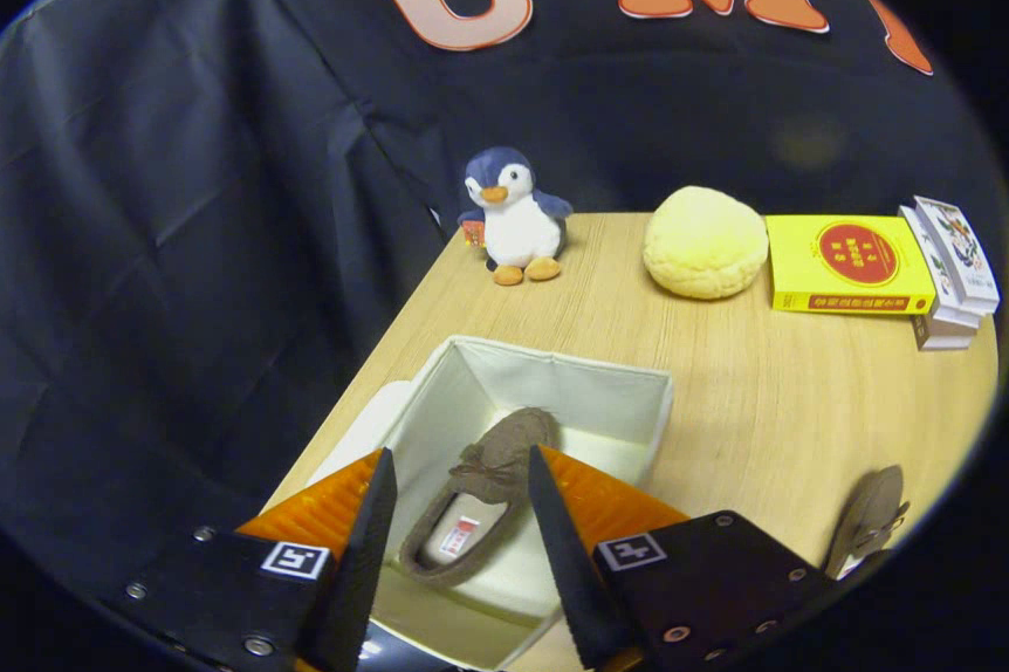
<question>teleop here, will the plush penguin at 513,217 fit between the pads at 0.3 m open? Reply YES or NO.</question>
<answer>YES</answer>
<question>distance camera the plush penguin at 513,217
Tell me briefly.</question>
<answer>0.53 m from the camera.</answer>
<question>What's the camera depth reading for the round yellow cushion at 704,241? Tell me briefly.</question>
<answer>Looks like 0.37 m.</answer>
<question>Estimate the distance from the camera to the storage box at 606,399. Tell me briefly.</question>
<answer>Approximately 0.28 m.</answer>
